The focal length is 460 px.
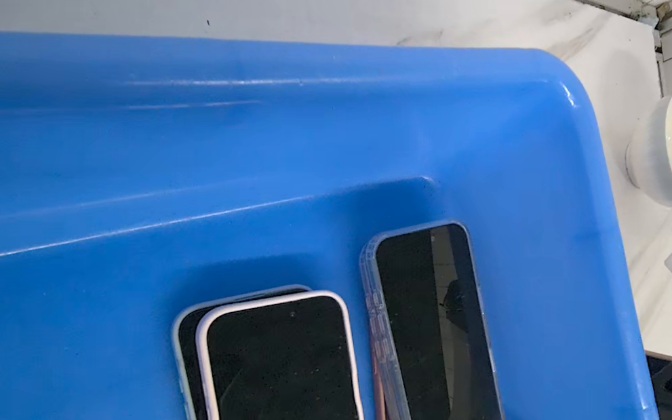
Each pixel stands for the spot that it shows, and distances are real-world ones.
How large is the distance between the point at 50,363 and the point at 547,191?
263 mm

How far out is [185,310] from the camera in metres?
0.261

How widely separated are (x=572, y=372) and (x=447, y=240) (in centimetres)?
11.7

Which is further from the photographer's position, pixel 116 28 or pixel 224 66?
pixel 116 28

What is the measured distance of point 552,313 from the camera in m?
0.269

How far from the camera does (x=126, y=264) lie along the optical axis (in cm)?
25.6

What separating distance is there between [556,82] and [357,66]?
4.92 inches

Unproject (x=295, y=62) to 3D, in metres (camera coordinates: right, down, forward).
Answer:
(-0.010, -0.046, 0.172)

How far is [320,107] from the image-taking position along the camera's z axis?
0.192m

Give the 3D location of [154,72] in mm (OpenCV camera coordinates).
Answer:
(-47, -35, 155)

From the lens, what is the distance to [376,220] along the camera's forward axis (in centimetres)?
31.5

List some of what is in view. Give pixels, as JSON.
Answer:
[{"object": "clear-cased phone", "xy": [438, 348]}]

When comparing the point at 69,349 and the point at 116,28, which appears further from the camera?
the point at 116,28

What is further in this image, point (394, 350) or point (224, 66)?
point (394, 350)

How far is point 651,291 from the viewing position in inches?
18.77

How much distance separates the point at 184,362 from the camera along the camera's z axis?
0.241 metres

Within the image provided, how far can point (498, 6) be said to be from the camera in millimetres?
413

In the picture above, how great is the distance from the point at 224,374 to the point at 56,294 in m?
0.078
